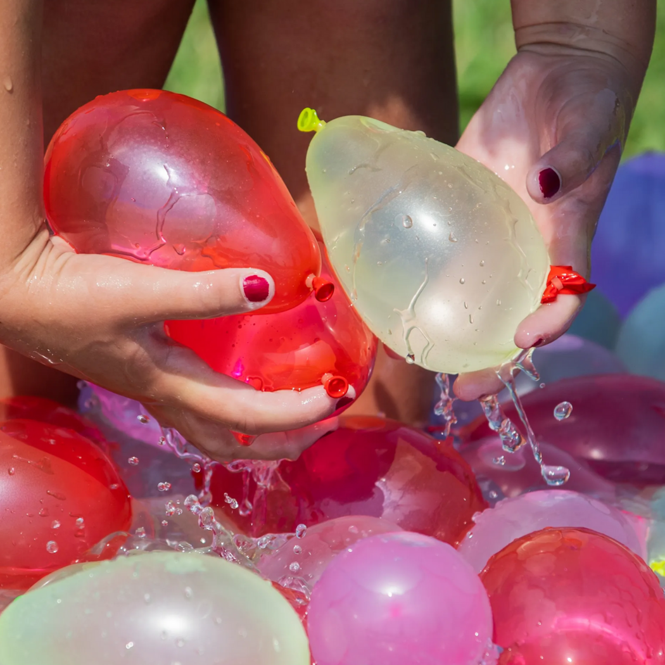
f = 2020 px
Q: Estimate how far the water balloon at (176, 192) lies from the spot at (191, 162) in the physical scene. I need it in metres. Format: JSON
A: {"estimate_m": 0.012}
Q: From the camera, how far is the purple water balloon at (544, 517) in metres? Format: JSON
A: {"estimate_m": 0.637}
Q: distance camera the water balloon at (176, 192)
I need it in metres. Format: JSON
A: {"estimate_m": 0.615}
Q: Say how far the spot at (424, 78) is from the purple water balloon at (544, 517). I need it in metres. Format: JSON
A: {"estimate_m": 0.191}
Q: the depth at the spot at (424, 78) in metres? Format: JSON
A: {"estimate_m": 0.748}
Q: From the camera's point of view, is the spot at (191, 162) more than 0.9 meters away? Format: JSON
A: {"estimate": false}
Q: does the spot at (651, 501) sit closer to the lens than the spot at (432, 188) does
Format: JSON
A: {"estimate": false}
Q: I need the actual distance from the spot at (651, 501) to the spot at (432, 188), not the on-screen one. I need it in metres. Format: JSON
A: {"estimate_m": 0.164}
